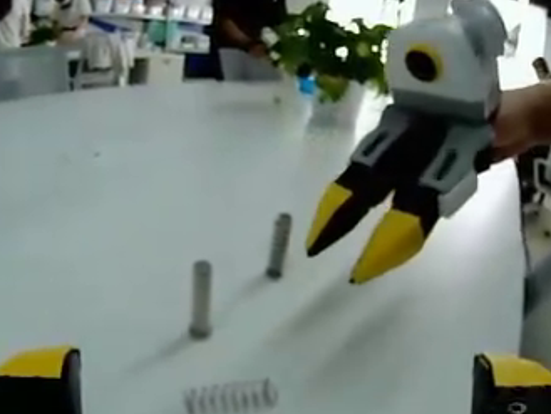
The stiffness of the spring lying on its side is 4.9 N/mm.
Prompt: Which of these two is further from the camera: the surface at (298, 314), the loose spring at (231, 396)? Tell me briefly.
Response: The surface at (298, 314), it's more distant.

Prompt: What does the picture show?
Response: A white table with a spring lying on it, two upright metallic cylinders, a leafy plant behind, and a hand-held gripper with yellow and black fingers reaching in from the right.

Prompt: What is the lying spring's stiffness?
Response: 4.9 N/mm

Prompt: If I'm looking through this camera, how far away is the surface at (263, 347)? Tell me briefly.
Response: 0.230 meters from the camera.

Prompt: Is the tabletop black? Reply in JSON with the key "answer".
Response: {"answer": "no"}

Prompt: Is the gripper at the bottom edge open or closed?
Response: The gripper is open.

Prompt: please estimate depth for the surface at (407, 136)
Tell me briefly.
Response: About 0.230 meters.

